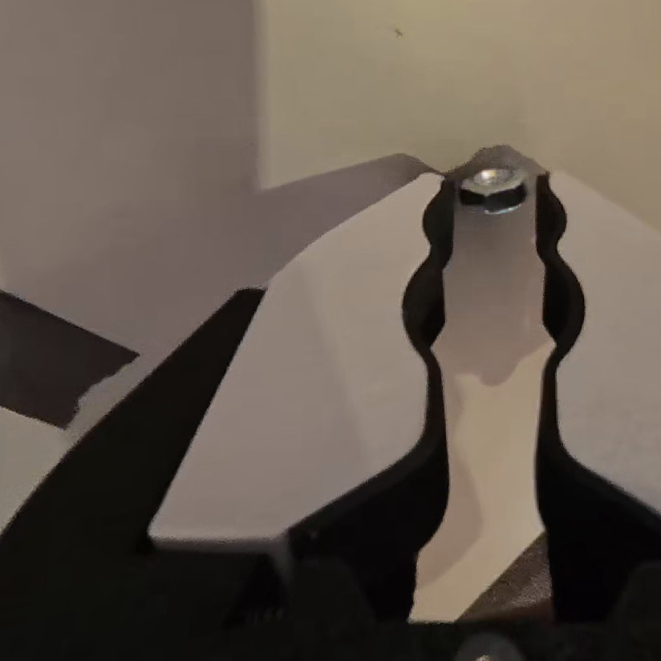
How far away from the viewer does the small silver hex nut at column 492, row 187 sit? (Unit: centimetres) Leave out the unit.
13.1
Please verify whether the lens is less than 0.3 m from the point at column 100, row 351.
yep
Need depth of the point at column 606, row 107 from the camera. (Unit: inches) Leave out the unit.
5.2
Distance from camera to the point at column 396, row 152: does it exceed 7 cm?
yep
